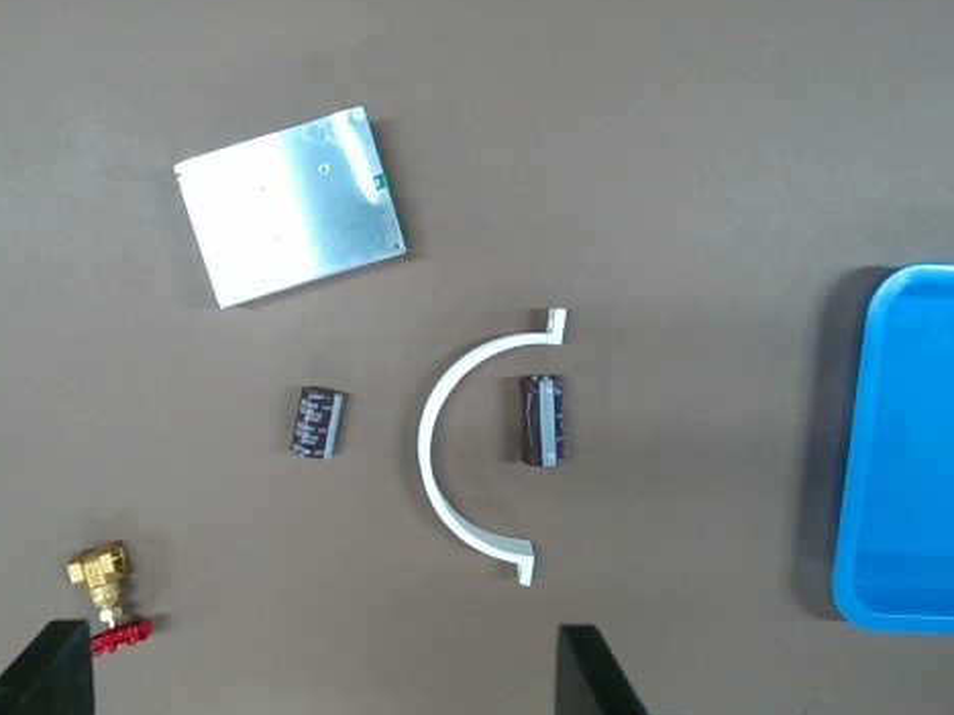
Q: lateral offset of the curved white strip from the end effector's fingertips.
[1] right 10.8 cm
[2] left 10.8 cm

1

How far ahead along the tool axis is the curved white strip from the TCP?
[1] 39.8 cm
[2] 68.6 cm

1

